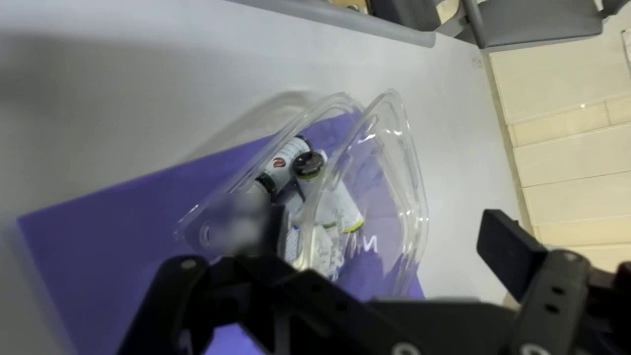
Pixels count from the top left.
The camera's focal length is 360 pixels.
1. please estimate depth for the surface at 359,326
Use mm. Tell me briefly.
Depth: 77 millimetres.
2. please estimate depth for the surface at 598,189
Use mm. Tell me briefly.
Depth: 3505 millimetres.
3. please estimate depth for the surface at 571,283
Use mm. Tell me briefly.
Depth: 96 millimetres.
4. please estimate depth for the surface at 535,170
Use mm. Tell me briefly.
Depth: 3777 millimetres.
